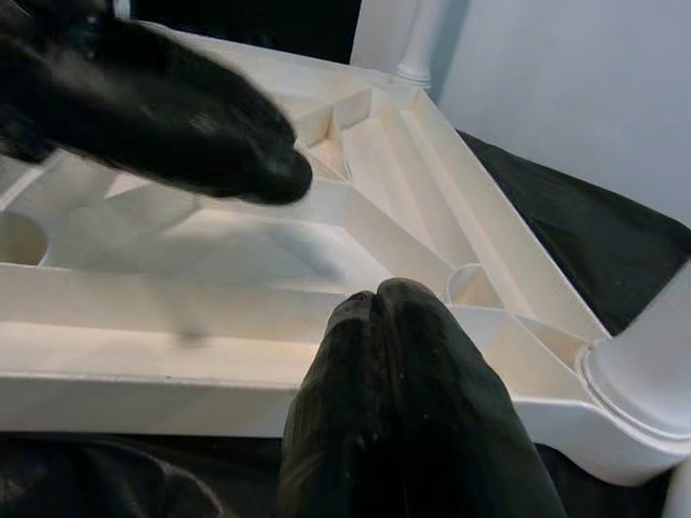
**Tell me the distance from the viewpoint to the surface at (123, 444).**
0.136 meters

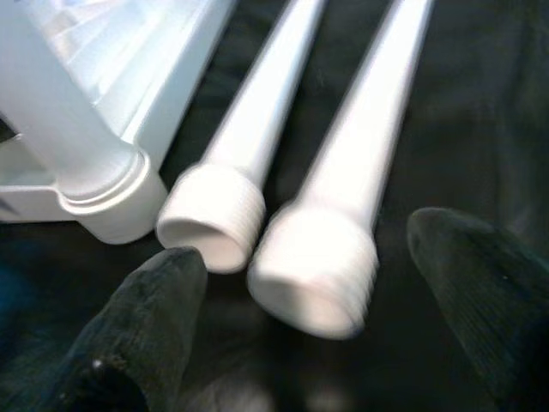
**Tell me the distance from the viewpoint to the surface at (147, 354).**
0.062 meters

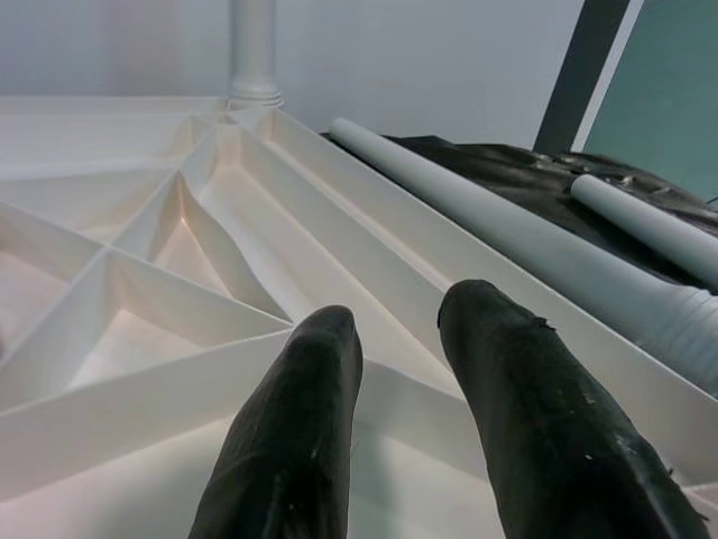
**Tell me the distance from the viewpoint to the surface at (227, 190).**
0.295 meters

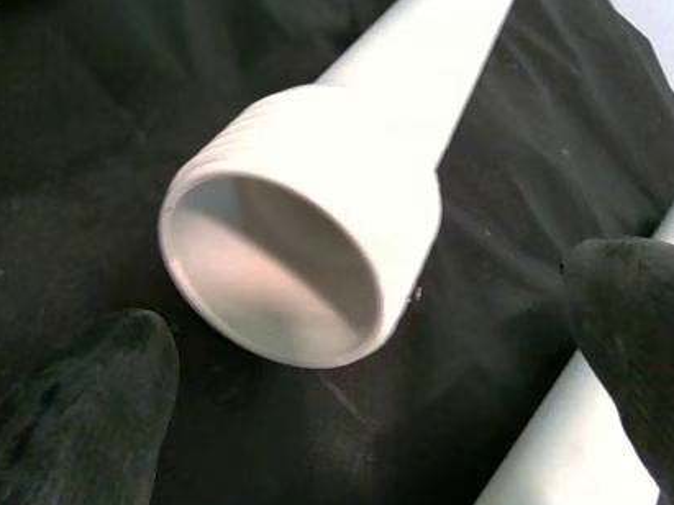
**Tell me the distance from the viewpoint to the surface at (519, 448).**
0.161 meters

